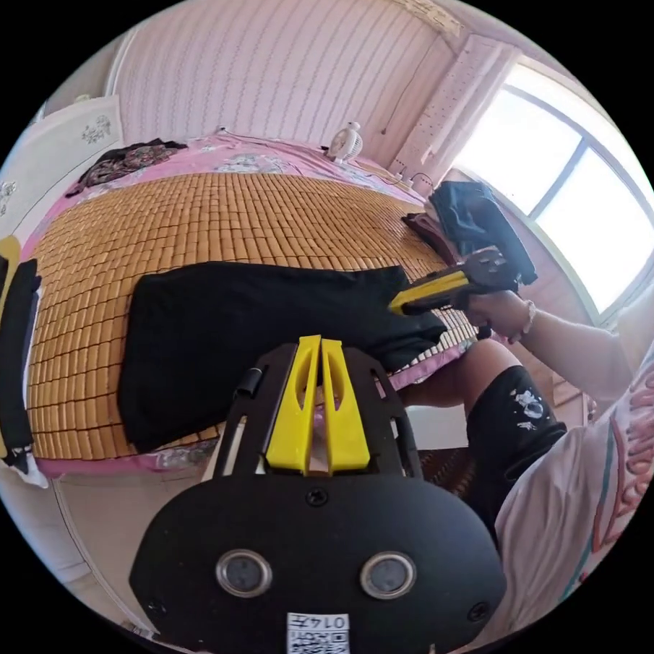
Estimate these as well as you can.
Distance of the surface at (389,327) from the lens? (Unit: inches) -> 13.2 in.
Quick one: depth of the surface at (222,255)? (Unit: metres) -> 0.321 m.
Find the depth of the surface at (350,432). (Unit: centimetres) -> 6.7 cm.
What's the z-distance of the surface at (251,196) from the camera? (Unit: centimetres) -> 48.4 cm.
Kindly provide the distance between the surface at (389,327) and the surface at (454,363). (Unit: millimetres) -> 290 mm.
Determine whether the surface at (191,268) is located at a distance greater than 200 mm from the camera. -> Yes.
